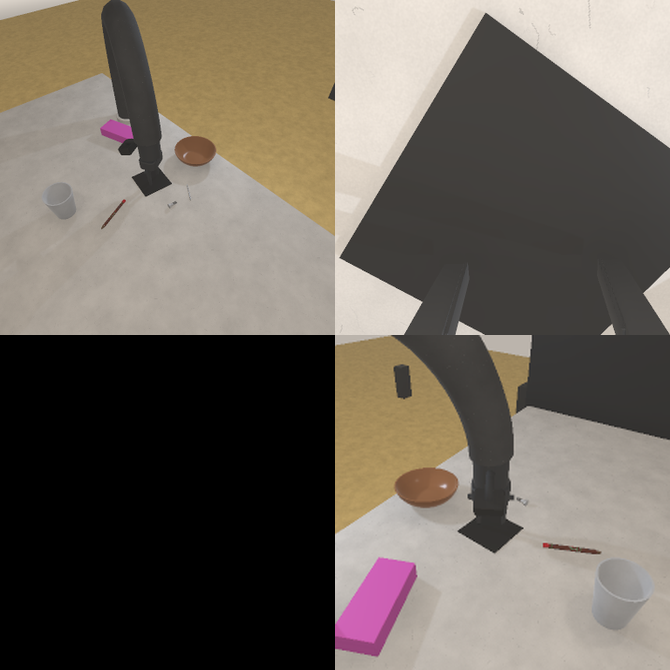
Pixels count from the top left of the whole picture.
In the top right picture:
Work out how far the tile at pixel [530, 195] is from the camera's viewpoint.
Approximately 11.0 centimetres.
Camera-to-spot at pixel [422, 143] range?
Estimated at 10.7 centimetres.
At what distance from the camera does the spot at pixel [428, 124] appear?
Roughly 10.5 centimetres.
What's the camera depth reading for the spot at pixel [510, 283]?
Roughly 12.3 centimetres from the viewpoint.
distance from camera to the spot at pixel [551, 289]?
Looks like 12.3 centimetres.
